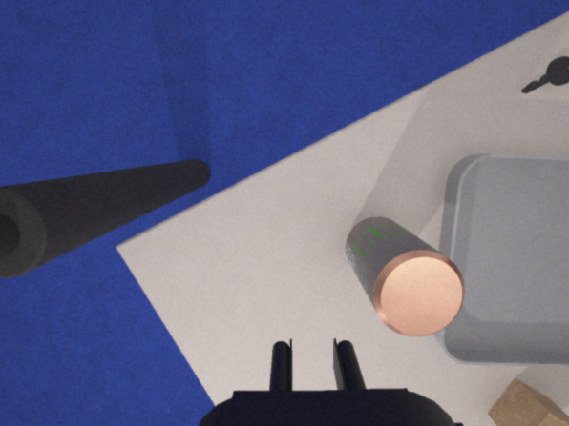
Query: Up-down offset from the TCP line to the cube, per the wrist camera (centimetres)?
Result: Down by 18.6 centimeters.
Query: Up-down offset from the TCP line to the key, per the wrist camera (centimetres)?
Result: Up by 15.7 centimeters.
Query: Up-down offset from the TCP line to the surface at (512, 71), per the wrist camera (centimetres)?
Result: Up by 16.0 centimeters.
Query: Looking down the gripper's axis, how far ahead of the tips is the surface at (554, 256) (centimetres)?
Result: ~20.5 centimeters.
Query: If the end effector travels 12 centimeters straight along where it's pointed, does it stop short of the tray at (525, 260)? Return a boolean.
Result: True
